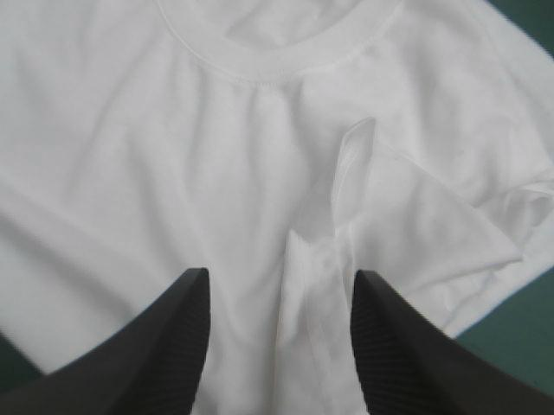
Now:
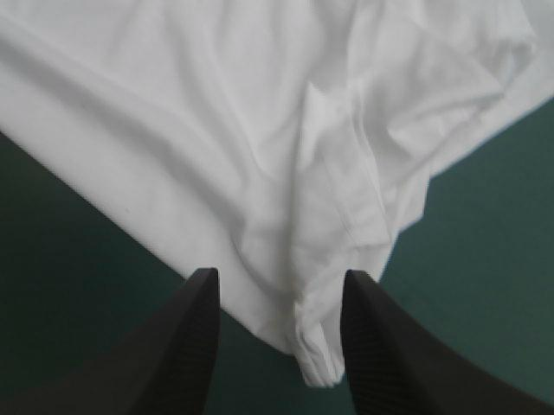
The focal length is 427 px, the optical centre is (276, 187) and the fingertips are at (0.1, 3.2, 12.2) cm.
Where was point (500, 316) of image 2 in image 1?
out of view
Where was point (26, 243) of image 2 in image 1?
out of view
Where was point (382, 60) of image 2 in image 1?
[373, 204]
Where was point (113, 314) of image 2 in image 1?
out of view
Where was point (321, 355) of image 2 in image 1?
out of view
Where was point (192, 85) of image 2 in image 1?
[157, 228]
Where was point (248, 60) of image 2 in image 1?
[223, 200]
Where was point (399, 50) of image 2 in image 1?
[393, 195]
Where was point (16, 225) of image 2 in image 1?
out of view
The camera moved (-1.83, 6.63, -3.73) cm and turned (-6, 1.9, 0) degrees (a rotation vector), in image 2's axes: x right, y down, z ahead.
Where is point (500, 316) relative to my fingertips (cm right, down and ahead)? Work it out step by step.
In image 1: out of view, so can't triangulate
Estimated depth ≈ 25.8 cm
Right of the camera ≈ 13.4 cm
Down from the camera ≈ 7.7 cm
From the fingertips = (right, down, depth) - fingertips = (13.4, 7.7, 25.8) - (0.1, 3.2, 12.2) = (13.3, 4.5, 13.6) cm
If I closed now, would that point be between the fingertips? no
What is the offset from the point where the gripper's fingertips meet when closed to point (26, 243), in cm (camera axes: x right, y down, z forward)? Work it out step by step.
In image 1: out of view, so can't triangulate
Estimated depth ≈ 27.2 cm
Right of the camera ≈ -15.7 cm
Down from the camera ≈ 3.5 cm
From the fingertips = (right, down, depth) - fingertips = (-15.7, 3.5, 27.2) - (0.1, 3.2, 12.2) = (-15.8, 0.3, 15.0) cm
If I closed now, would that point be between the fingertips? no
